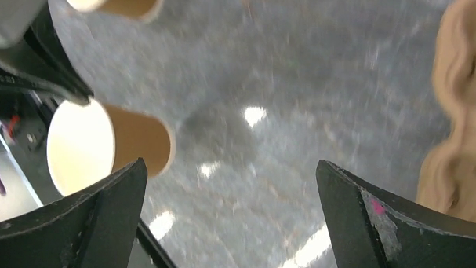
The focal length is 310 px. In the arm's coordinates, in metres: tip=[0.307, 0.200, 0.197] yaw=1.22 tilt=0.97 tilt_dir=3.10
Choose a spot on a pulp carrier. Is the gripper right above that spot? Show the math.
Pulp carrier: at (463, 93)
Going straight down, the gripper lands at: (304, 152)
Offset right in the image: about 0.132 m
Offset up in the image: about 0.048 m
Image right, in the arm's axes = (cos(yaw), sin(yaw)) = (cos(1.22), sin(1.22)) = (0.344, 0.939)
Image up, in the arm's axes = (-sin(yaw), cos(yaw)) = (-0.939, 0.344)
Move = offset right * image right + offset up * image up = 0.132 * (0.344, 0.939) + 0.048 * (-0.939, 0.344) = (0.000, 0.140) m
Goal = tip + move = (0.307, 0.200) + (0.000, 0.140) = (0.307, 0.340) m
Distance to move = sqrt(0.000^2 + 0.140^2) = 0.140 m
Lined up (within 0.02 m)? 0.140 >= 0.02, so no
